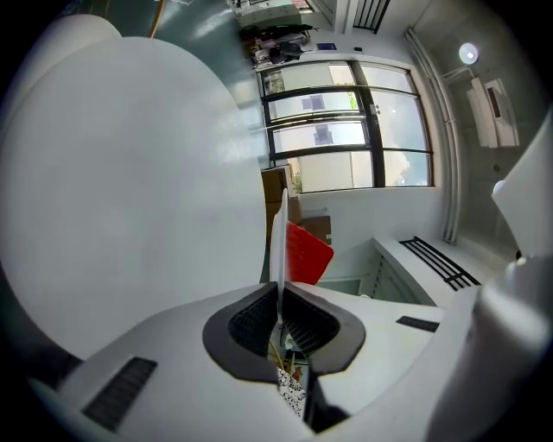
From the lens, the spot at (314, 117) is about 245 centimeters away.
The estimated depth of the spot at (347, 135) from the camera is 245 centimeters.
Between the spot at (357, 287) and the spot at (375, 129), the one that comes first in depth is the spot at (375, 129).
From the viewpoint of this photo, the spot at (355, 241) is 273 centimeters away.
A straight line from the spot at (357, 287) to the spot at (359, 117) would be 426 centimeters long.
